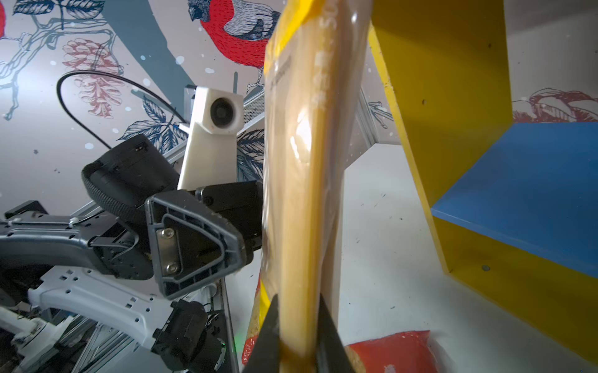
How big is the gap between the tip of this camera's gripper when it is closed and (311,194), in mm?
60

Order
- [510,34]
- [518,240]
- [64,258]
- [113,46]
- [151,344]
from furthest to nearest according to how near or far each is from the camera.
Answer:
[113,46] → [510,34] → [151,344] → [64,258] → [518,240]

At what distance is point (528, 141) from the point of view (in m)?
0.284

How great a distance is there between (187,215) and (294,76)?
10.8 cm

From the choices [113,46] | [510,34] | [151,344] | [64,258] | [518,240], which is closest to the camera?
[518,240]

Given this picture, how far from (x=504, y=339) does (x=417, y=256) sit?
14.7cm

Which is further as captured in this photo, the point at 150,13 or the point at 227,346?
the point at 150,13

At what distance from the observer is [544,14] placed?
1.154ft

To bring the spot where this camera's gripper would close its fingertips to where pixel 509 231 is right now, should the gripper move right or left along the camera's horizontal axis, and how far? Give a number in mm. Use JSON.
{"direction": "right", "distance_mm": 215}

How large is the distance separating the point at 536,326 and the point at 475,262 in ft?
0.295

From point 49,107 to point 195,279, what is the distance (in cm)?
67.3

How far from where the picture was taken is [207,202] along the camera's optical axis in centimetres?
16.7

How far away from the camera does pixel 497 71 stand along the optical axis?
28.1 centimetres

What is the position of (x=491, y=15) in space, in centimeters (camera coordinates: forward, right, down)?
(25.5, 23.5, -19.1)

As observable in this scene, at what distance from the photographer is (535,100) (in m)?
0.418

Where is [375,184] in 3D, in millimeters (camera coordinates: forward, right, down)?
(624, 230, 3)

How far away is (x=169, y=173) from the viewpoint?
0.723 ft

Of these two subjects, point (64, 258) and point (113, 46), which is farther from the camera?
point (113, 46)

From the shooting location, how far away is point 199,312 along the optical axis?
0.410 meters

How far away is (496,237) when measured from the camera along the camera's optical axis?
8.72 inches

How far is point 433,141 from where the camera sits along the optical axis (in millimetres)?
258

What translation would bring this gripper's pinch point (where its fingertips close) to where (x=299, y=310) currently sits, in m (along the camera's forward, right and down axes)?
(-0.033, 0.002, -0.016)

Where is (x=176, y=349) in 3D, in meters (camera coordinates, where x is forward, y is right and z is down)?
(0.354, -0.205, 0.264)

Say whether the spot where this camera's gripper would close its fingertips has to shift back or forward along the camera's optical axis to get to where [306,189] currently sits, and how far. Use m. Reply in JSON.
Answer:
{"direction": "back", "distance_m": 0.037}

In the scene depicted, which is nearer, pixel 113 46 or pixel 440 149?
pixel 440 149

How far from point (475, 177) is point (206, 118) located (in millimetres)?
337
